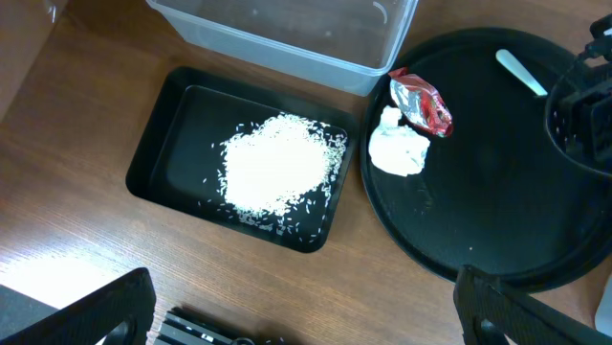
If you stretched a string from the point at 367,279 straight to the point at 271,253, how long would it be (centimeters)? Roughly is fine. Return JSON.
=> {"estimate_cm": 13}
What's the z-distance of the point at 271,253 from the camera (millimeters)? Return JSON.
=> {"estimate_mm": 411}
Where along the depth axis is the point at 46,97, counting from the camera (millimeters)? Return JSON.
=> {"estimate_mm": 458}
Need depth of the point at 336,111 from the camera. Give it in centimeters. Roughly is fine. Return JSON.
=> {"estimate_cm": 43}
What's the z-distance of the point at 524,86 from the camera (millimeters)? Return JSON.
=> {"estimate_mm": 441}
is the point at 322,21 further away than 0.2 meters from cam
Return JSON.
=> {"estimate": true}
